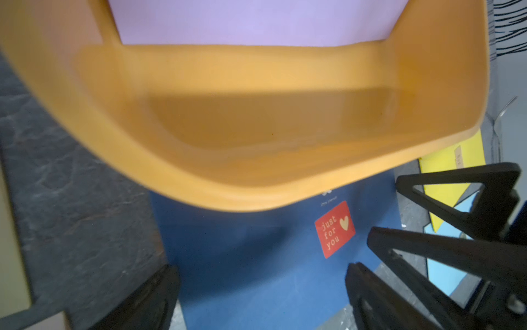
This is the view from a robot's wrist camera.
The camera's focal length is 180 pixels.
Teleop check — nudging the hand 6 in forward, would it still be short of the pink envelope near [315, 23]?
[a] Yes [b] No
b
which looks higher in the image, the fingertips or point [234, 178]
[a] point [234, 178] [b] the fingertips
a
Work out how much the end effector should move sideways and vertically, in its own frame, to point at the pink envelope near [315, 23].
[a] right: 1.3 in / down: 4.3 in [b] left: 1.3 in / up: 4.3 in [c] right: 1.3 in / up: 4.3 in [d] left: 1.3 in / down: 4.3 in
c
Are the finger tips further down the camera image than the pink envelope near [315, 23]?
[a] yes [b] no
a
